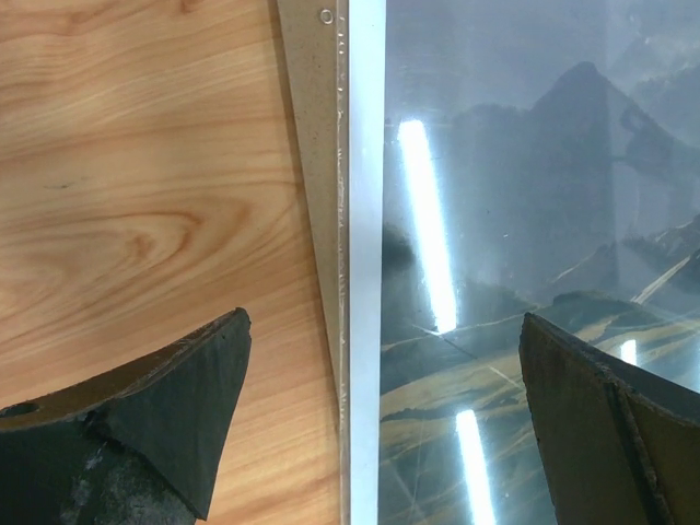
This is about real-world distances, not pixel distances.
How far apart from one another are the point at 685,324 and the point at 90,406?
0.265 meters

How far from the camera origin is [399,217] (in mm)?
174

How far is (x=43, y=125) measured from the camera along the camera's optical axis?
142mm

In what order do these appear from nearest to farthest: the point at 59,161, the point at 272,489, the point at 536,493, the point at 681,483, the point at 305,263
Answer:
the point at 681,483, the point at 59,161, the point at 305,263, the point at 272,489, the point at 536,493

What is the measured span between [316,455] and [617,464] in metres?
0.139

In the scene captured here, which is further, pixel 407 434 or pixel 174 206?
pixel 407 434

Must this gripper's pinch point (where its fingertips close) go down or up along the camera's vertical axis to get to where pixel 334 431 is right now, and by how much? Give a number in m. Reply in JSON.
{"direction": "down", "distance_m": 0.052}

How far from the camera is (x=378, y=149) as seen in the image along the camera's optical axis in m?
0.165

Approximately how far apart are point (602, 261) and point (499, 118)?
8.5cm

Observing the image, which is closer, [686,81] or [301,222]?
[301,222]

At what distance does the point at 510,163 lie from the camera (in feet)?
0.589

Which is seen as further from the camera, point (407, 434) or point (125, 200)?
point (407, 434)

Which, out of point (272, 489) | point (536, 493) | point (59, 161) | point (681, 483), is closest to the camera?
point (681, 483)

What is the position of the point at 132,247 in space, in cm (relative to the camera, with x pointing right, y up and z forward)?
(-6.9, 0.5, 15.7)

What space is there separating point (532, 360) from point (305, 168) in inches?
3.75

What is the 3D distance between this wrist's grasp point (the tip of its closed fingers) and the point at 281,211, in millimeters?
52

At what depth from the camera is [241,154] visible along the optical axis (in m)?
0.158

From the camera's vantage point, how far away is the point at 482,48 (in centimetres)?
16.5

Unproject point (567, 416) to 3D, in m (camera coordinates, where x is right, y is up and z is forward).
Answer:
(0.051, -0.036, 0.106)

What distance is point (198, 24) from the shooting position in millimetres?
144

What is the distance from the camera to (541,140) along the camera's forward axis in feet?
0.592

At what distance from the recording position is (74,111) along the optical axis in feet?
0.469

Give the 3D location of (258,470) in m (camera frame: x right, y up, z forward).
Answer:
(-0.037, -0.084, 0.193)

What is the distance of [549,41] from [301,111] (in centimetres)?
9.7

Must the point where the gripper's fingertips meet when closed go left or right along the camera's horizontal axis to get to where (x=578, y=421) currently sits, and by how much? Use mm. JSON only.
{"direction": "right", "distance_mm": 40}

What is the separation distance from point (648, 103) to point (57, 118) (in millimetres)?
216

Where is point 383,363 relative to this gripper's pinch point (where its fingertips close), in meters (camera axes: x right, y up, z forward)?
(0.003, -0.022, 0.041)
